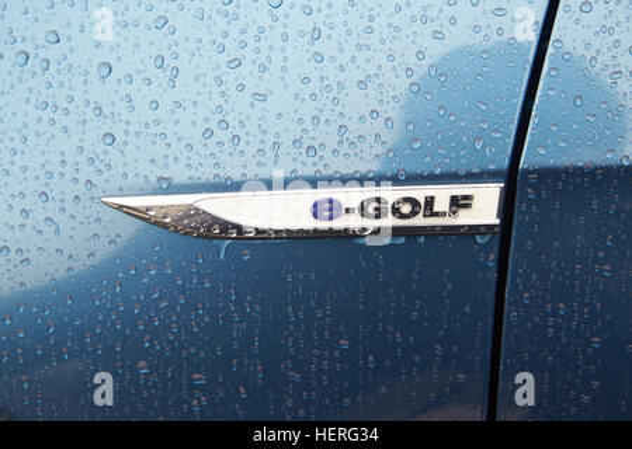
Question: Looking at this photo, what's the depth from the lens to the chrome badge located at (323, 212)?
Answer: 386 mm

